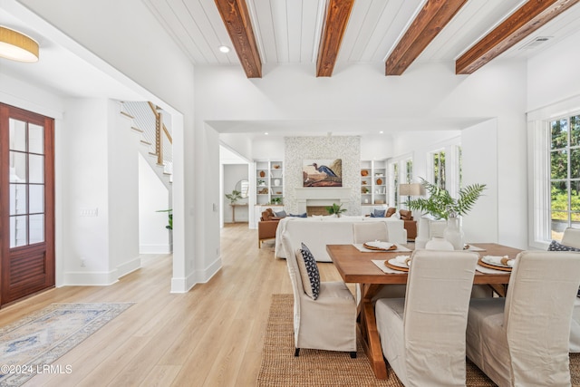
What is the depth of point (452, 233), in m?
2.359
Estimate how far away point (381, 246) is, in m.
2.730
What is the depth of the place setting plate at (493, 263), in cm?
207.2
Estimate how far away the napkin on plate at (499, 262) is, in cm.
210.2
